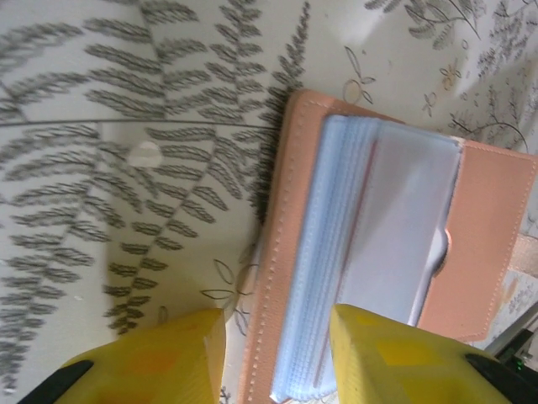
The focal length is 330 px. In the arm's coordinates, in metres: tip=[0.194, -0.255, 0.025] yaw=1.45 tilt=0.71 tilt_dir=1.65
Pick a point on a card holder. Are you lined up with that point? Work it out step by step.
Card holder: at (308, 108)
Where the gripper would land, going straight down: (265, 313)
Gap right in the picture ~ 0.015 m
Gap up in the picture ~ 0.058 m
Picture right, in the arm's axes = (cos(yaw), sin(yaw)) = (cos(1.45), sin(1.45)) = (0.121, 0.993)
Picture up, in the arm's axes = (-sin(yaw), cos(yaw)) = (-0.993, 0.121)
Move = gap right * picture right + gap up * picture up = 0.015 * (0.121, 0.993) + 0.058 * (-0.993, 0.121) = (-0.056, 0.022) m
Target = tip + move = (0.194, -0.255) + (-0.056, 0.022) = (0.138, -0.233) m
Distance to move = sqrt((-0.056)**2 + 0.022**2) = 0.060 m
Lined up (within 0.02 m)? 0.060 >= 0.02, so no
